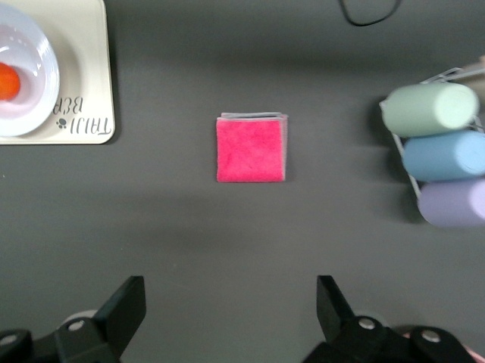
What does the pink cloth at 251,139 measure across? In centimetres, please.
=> 11.9 centimetres.
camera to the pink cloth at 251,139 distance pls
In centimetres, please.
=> 51.1 centimetres.
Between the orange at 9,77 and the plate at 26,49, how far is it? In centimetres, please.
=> 6.2 centimetres.
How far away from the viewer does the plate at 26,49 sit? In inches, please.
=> 20.9 inches.
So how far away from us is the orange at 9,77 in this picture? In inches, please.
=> 20.3 inches.
